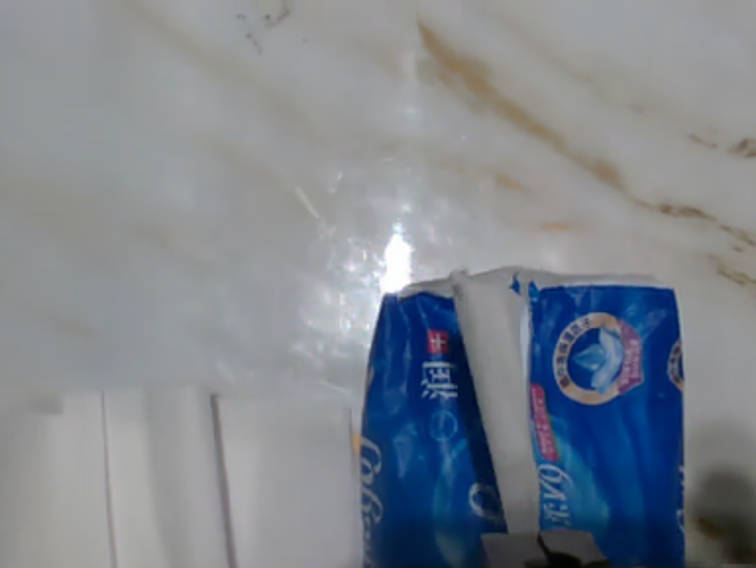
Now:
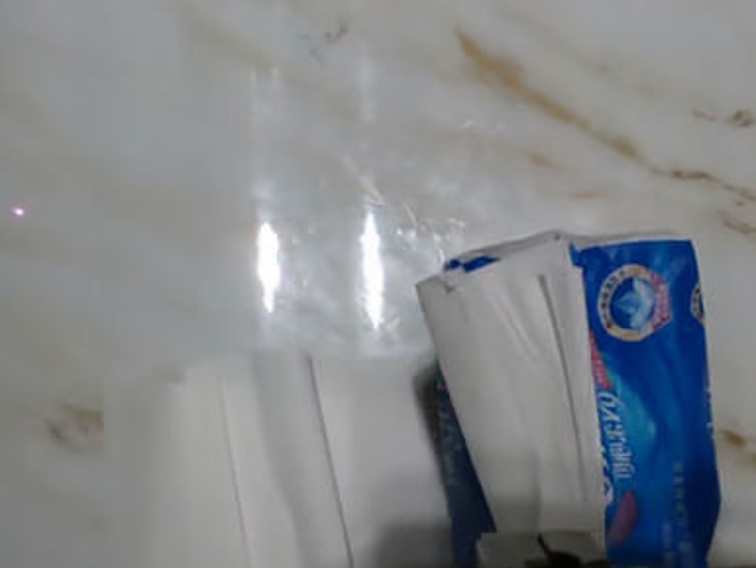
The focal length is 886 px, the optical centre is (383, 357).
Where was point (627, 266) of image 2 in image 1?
[593, 314]
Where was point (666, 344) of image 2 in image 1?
[633, 411]
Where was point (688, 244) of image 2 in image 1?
[669, 294]
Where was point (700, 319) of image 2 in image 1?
[677, 383]
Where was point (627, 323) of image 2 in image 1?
[587, 382]
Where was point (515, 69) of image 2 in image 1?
[483, 73]
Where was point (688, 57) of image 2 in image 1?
[687, 74]
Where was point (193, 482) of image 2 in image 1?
[64, 535]
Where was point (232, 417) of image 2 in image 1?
[118, 460]
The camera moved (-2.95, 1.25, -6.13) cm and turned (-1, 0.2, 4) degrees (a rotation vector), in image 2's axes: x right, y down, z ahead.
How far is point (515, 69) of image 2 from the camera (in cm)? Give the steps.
Same point in image 1: (483, 73)
Lens distortion: small
Corrected for the turn = (483, 73) rotated by (1, -0.2, -4) degrees = (460, 50)
Parallax in x = 460 − 515 = -55 px
Pixels from centre = 460 − 383 = 77 px
Depth = (focal length × move right − pixels from centre × move ahead) / parallax = (886 × (-2.95) − 77 × (-6.13)) / (-55) = (-2613.7 − (-472.01)) / (-55) = -2141.69 / (-55) = 38.9 cm
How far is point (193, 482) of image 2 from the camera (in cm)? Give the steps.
Same point in image 1: (64, 535)
Lens distortion: small
Corrected for the turn = (64, 535) rotated by (1, -0.2, -4) degrees = (74, 541)
Parallax in x = 74 − 193 = -119 px
Pixels from centre = 74 − 383 = -309 px
Depth = (focal length × move right − pixels from centre × move ahead) / parallax = (886 × (-2.95) − (-309) × (-6.13)) / (-119) = (-2613.7 − 1894.17) / (-119) = -4507.87 / (-119) = 37.9 cm
